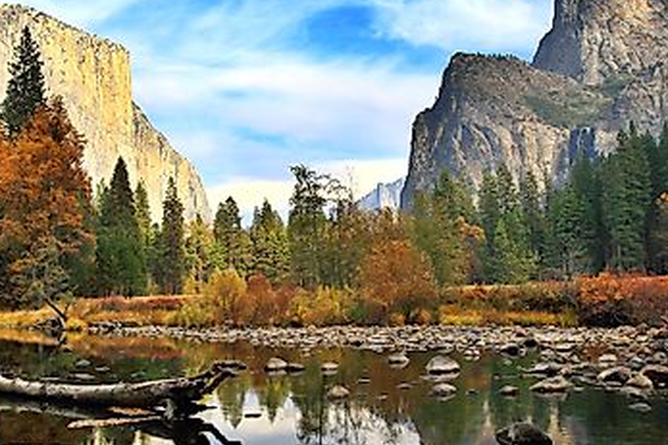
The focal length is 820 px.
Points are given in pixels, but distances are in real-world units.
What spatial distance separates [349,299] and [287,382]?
22.2 m

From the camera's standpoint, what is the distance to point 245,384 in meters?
21.2

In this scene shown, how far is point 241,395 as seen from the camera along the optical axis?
19.2m

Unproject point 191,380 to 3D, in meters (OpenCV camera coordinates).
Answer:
(-2.69, 2.94, 14.95)

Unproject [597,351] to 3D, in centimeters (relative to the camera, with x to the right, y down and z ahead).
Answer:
(847, 426, 2808)

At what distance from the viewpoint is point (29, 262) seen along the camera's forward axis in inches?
1732

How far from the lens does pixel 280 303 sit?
1729 inches

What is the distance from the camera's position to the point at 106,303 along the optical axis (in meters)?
51.8

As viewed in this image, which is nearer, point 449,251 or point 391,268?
point 391,268

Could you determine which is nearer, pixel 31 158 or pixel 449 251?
pixel 31 158

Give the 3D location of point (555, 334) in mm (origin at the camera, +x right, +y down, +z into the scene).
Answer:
(9312, 4844, 36655)

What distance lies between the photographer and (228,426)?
50.4 ft

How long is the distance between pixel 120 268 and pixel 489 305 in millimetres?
36129

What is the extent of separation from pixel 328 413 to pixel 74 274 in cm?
4325

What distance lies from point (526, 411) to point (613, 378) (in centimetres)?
508

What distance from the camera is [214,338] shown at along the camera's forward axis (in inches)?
1518

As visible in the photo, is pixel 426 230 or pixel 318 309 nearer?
pixel 318 309

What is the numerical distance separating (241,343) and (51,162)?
711 inches

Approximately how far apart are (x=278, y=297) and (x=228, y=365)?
28876mm

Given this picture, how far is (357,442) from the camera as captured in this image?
1379cm

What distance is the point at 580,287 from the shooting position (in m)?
41.1
